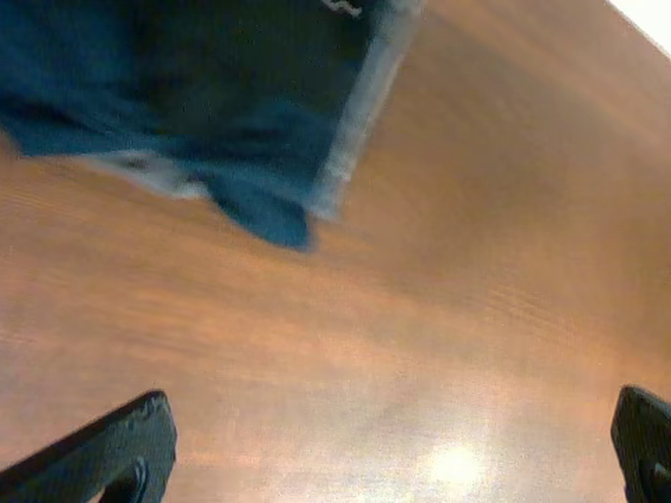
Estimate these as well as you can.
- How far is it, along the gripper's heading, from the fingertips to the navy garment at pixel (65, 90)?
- ~19.3 cm
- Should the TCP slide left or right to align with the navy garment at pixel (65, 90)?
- left
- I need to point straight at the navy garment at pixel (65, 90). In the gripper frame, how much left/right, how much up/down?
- left by 18.5 cm; up by 4.3 cm
